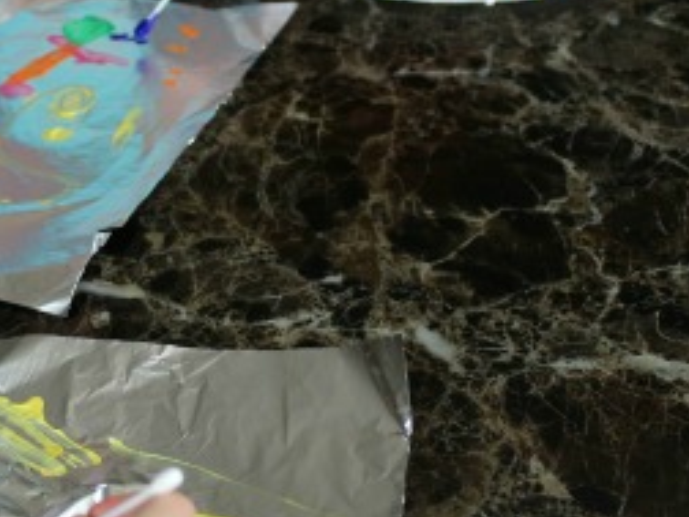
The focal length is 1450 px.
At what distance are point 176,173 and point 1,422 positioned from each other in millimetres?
218

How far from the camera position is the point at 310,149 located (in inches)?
32.3

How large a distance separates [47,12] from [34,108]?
0.12 metres

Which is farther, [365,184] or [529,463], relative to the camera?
[365,184]

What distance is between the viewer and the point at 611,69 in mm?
896

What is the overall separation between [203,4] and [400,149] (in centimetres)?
21

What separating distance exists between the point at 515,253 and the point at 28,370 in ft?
0.83

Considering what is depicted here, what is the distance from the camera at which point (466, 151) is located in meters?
0.82

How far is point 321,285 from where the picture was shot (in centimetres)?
72

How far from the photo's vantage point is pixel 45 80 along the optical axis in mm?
860

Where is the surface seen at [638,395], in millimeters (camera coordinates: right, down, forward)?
(130, 61, 658)

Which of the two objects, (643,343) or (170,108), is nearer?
(643,343)

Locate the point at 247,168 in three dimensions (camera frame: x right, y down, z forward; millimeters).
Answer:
(-54, -50, 801)

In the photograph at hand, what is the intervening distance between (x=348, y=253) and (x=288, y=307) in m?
0.06

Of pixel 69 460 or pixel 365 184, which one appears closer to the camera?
pixel 69 460

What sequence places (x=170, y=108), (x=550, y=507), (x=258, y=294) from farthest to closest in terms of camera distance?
(x=170, y=108), (x=258, y=294), (x=550, y=507)

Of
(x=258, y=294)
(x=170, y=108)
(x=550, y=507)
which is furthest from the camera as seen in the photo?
(x=170, y=108)

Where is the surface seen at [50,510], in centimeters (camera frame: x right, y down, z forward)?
(-12, 10, 58)

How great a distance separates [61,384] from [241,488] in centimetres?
11

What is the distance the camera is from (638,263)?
2.42 feet

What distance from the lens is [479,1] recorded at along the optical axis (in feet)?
3.10

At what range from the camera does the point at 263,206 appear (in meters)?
0.77

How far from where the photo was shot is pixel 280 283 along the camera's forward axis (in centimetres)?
72
